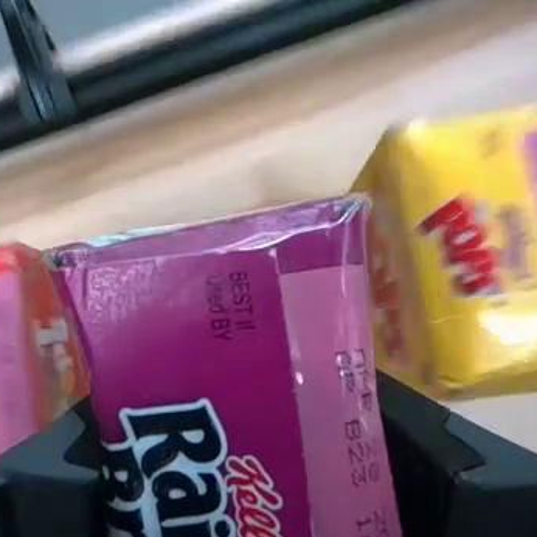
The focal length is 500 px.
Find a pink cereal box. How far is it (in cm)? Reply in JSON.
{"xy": [221, 304], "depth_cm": 6.2}
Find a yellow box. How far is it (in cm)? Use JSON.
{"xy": [497, 325], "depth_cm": 12.4}
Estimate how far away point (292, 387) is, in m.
0.061
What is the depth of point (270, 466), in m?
0.061
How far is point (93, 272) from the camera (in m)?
0.064
